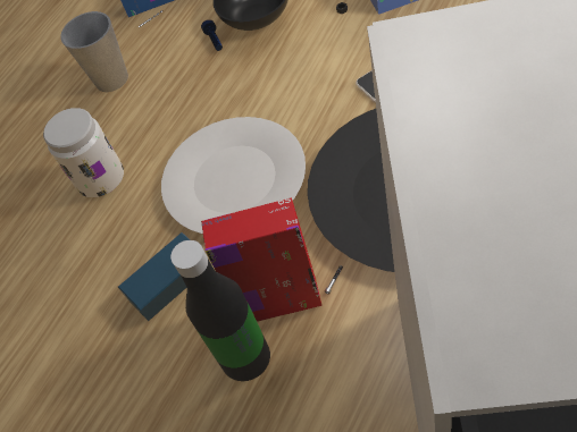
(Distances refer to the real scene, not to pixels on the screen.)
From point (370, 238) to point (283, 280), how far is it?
0.147 meters

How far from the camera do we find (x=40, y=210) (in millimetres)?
1015

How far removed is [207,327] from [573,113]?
40.2cm

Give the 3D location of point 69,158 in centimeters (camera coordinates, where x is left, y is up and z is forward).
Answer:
(28.6, 7.6, 93.1)

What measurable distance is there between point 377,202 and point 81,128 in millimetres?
394

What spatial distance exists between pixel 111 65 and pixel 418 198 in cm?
78.7

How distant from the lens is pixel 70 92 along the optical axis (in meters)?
1.146

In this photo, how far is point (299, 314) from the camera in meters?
0.847

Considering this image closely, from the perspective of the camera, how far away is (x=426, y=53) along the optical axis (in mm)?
478

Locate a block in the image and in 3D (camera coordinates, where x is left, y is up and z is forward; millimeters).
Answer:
[155,281], at (163, -81, 871)

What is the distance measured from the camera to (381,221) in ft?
2.940

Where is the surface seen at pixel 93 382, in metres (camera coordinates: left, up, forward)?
(0.233, -0.200, 0.844)

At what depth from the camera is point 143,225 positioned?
0.966m

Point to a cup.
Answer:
(98, 53)

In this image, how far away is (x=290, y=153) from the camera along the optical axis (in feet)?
3.195

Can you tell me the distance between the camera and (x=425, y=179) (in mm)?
421

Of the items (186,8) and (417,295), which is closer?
(417,295)
